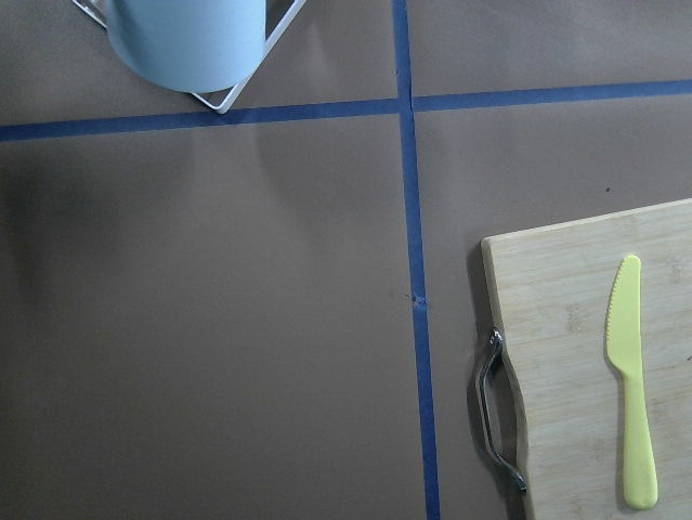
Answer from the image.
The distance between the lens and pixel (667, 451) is 345 mm.
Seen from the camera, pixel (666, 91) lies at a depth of 348 mm.
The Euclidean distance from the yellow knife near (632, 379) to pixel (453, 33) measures 264 mm.
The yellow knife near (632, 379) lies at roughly 340 mm from the camera.
